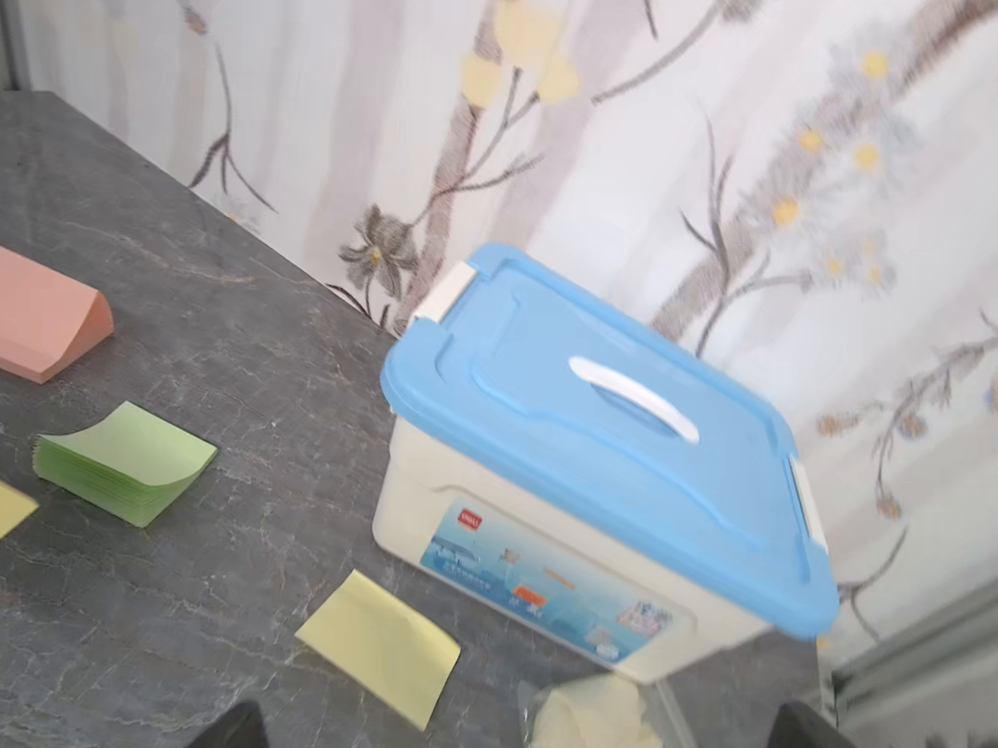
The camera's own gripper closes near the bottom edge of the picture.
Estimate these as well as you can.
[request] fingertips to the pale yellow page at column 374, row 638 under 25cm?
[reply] Nope.
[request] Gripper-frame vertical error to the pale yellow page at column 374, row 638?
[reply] Down by 20.4cm.
